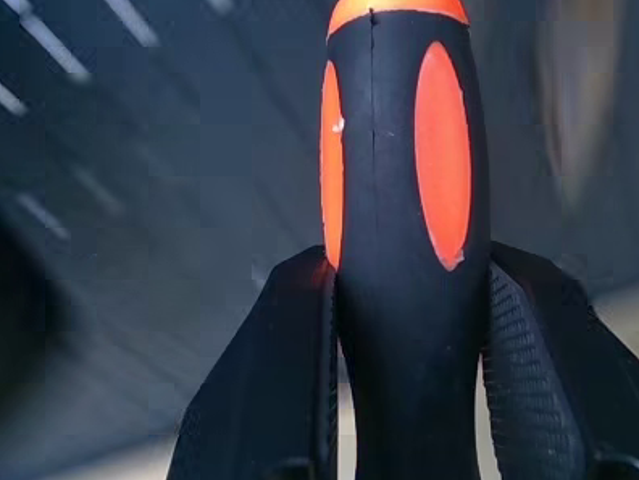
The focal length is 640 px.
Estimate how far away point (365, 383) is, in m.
0.084
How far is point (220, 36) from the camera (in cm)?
17.7
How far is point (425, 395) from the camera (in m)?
0.082
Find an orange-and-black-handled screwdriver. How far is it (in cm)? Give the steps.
Position in the image: (404, 146)
Edge pixels: (338, 281), (487, 277)
Apparent size = √((487 - 338)² + (281 - 277)²) = 149 px
True size ≈ 2.0 cm
Depth = focal length · true size / apparent size = 640 · 2.0 / 149 = 8.6 cm
